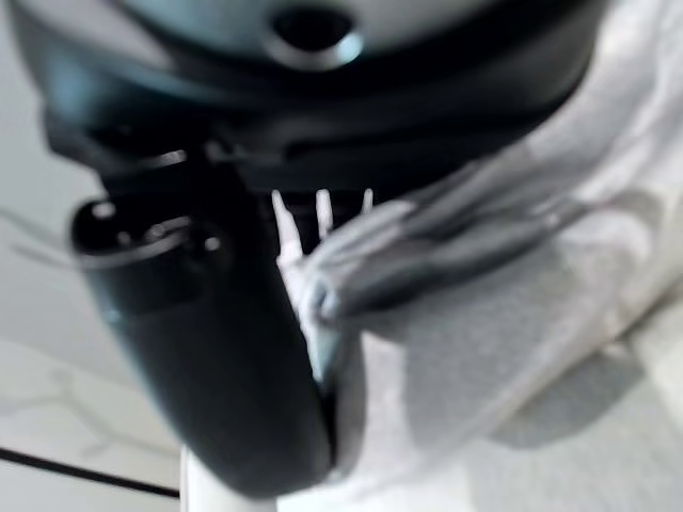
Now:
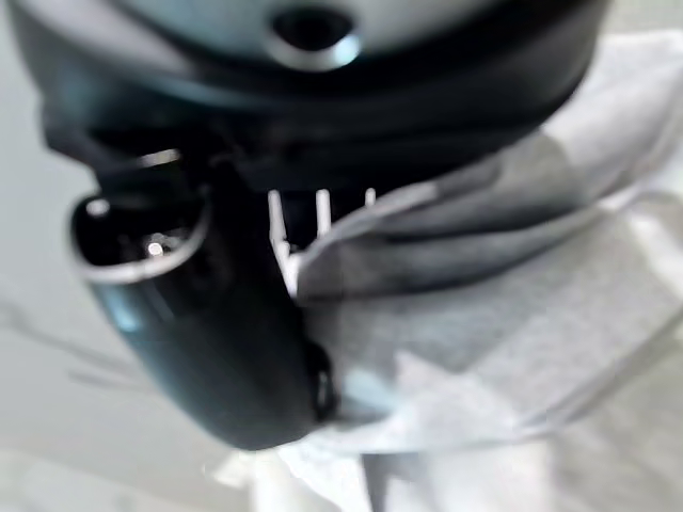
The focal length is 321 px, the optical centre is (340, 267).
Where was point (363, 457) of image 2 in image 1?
hidden
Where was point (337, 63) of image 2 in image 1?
moved
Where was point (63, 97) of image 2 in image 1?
on the gripper
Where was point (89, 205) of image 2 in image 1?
on the gripper
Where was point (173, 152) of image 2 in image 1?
on the gripper
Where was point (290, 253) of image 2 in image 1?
hidden
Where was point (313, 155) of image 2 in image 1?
on the gripper
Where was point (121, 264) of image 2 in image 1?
on the gripper
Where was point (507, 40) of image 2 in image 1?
on the gripper
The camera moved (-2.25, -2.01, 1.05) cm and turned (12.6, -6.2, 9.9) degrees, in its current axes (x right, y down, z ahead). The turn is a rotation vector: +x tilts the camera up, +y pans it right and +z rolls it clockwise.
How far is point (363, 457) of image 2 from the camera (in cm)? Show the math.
In image 1: hidden, so can't triangulate
Depth by eye ≈ 13.4 cm
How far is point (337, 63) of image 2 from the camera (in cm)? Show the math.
In image 1: it moved, so can't triangulate
Depth by eye ≈ 4.8 cm
